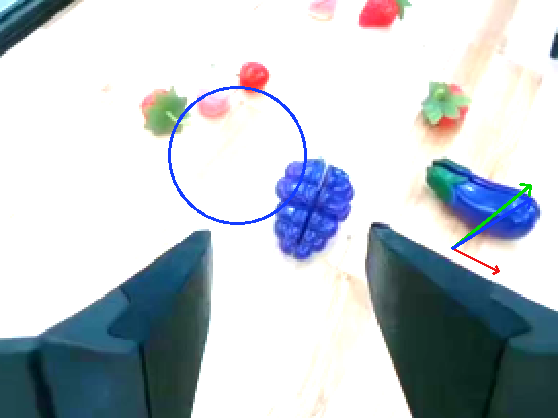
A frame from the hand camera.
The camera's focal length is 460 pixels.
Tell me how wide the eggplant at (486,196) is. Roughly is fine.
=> roughly 32 mm
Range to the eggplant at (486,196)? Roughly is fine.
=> roughly 301 mm
